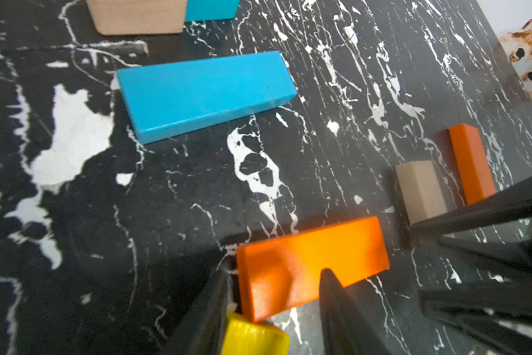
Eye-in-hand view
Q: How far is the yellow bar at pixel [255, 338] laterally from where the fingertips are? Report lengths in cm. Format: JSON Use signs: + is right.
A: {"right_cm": -0.8}
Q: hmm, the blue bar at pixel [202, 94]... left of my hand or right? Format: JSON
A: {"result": "left"}
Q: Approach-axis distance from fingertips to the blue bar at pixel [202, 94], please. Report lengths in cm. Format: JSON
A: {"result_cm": 5.0}
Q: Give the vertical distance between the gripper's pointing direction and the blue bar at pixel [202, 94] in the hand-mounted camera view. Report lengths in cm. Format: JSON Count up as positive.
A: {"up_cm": 6.1}
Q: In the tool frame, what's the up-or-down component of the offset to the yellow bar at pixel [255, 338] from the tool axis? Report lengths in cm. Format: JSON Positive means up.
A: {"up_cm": -1.7}
